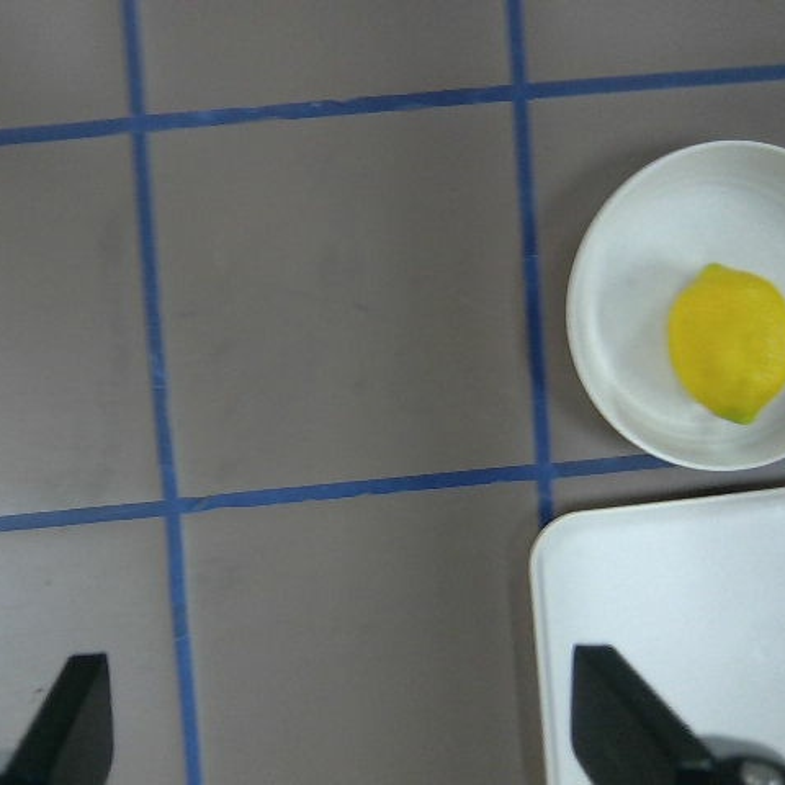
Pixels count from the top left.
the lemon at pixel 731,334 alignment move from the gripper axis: right: 9.6 inches, up: 2.4 inches
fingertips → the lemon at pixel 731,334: 14.7 inches
